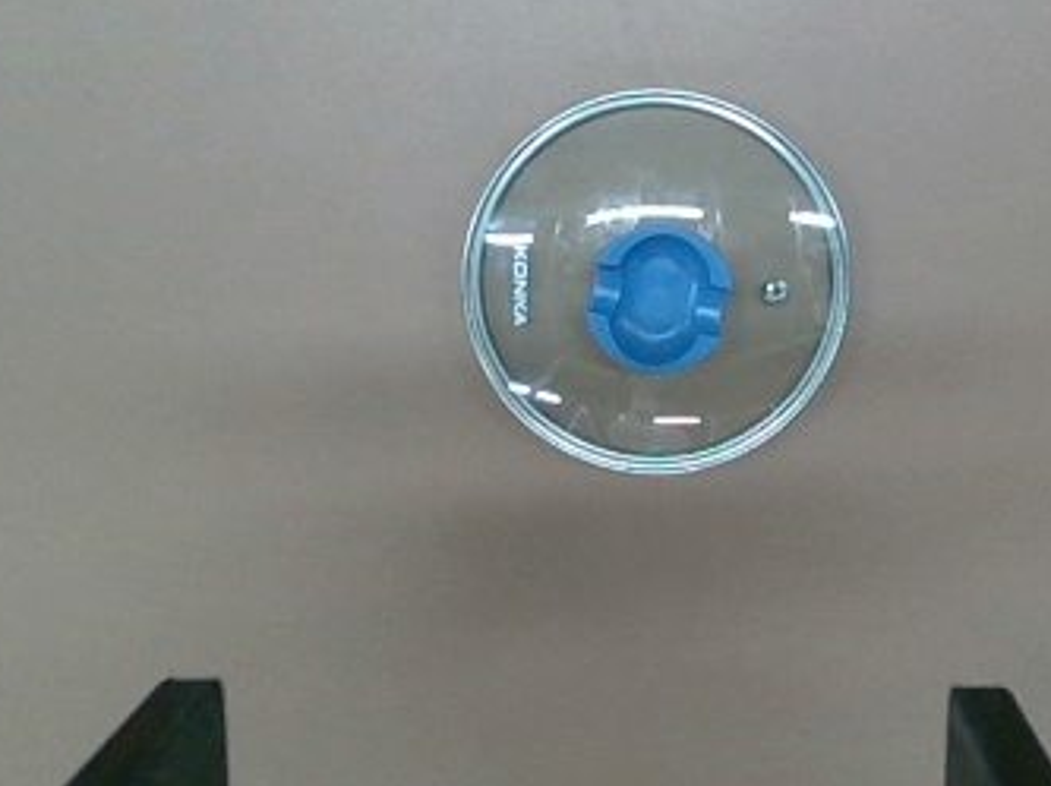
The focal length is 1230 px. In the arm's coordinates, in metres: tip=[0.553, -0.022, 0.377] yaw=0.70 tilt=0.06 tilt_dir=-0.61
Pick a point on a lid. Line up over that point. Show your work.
Lid: at (654, 250)
Spot straight below the gripper: (632, 270)
Error right in the picture ≈ 0.010 m
Error up in the picture ≈ 0.007 m
Picture right, in the arm's axes = (cos(yaw), sin(yaw)) = (cos(0.70), sin(0.70)) = (0.765, 0.644)
Picture up, in the arm's axes = (-sin(yaw), cos(yaw)) = (-0.644, 0.765)
Move = error right * picture right + error up * picture up = 0.010 * (0.765, 0.644) + 0.007 * (-0.644, 0.765) = (0.003, 0.012) m
New position = tip + move = (0.553, -0.022) + (0.003, 0.012) = (0.556, -0.010) m
Distance to move = sqrt(0.003^2 + 0.012^2) = 0.012 m
Lined up already (within 0.02 m)? 0.012 < 0.02, so yes
